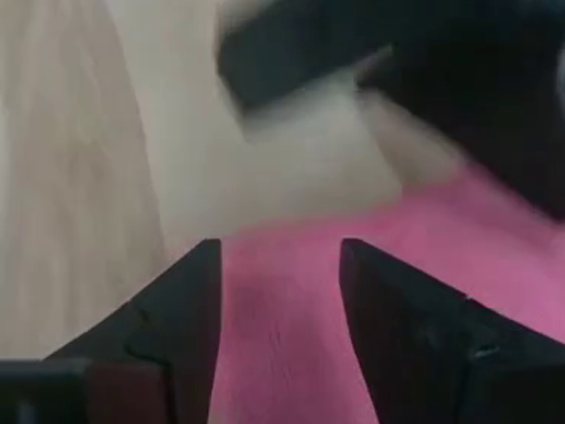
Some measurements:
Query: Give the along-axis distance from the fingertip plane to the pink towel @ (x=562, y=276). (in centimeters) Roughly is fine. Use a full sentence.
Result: Measured along the approach axis, the fingertips are short of the pink towel @ (x=562, y=276) by 4 cm.
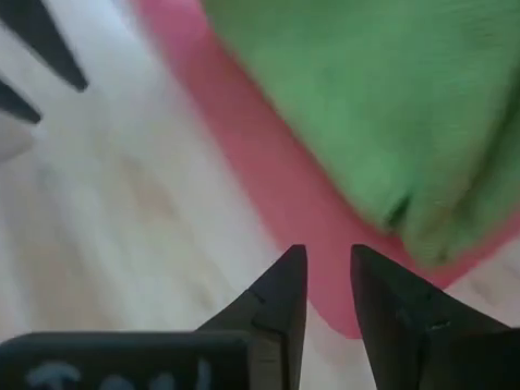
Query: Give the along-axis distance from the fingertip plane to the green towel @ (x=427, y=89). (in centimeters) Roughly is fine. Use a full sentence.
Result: Measured along the approach axis, the fingertips are short of the green towel @ (x=427, y=89) by 5 cm.
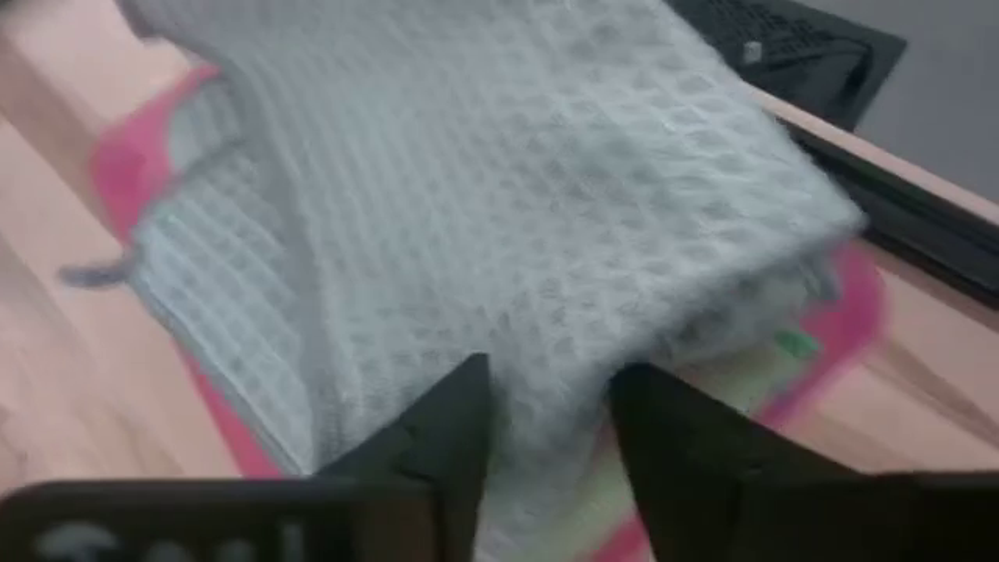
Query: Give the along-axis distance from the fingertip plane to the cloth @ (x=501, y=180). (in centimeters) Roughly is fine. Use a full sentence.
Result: Measured along the approach axis, the fingertips are short of the cloth @ (x=501, y=180) by 3 cm.
